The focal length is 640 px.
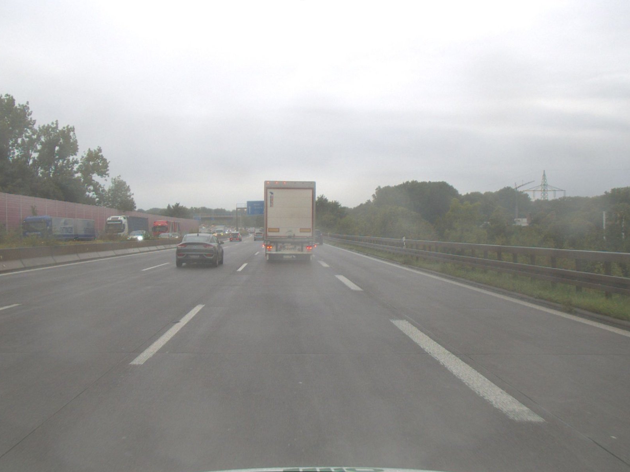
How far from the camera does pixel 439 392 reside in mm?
6236

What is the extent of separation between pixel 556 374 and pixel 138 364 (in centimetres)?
477

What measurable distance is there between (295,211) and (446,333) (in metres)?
21.4

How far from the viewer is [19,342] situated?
29.0 ft

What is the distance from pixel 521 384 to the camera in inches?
263

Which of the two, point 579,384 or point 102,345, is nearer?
point 579,384

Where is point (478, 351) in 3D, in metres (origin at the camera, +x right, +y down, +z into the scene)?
(2.19, 1.48, 8.59)

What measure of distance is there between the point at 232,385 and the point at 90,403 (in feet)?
4.71

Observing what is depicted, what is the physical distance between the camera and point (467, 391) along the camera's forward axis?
6343 millimetres

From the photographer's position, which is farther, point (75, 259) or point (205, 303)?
point (75, 259)

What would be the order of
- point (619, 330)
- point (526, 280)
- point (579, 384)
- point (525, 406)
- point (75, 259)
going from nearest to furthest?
point (525, 406), point (579, 384), point (619, 330), point (526, 280), point (75, 259)

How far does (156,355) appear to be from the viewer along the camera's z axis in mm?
8061

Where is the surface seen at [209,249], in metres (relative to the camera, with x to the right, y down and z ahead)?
(-4.30, 0.55, 25.88)

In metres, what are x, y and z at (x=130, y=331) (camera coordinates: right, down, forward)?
(-2.92, 1.44, 10.01)

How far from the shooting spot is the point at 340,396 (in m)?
6.04

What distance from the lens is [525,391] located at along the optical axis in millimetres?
6439

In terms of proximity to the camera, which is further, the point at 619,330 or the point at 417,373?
the point at 619,330

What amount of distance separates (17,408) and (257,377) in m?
2.35

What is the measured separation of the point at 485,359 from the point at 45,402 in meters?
5.05

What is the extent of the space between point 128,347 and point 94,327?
2.00 meters

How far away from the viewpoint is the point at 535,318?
38.9ft

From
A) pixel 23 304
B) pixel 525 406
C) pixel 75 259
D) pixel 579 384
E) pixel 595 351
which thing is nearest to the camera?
pixel 525 406

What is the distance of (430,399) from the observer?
6.00 meters
